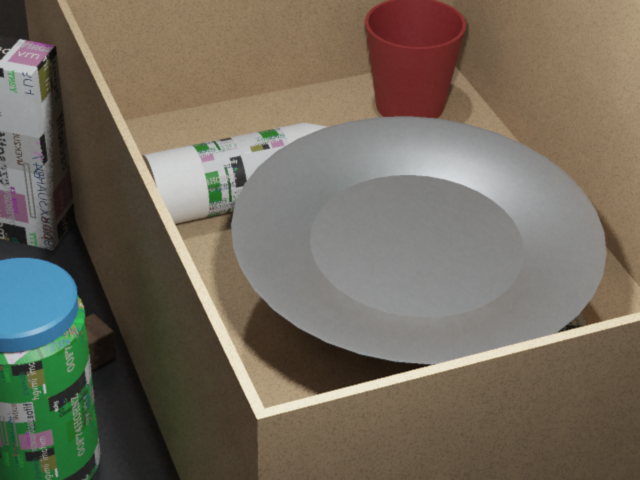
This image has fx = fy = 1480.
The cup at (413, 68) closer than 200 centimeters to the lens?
Yep

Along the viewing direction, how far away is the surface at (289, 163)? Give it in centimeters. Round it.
110

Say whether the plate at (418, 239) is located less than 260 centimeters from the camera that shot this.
Yep

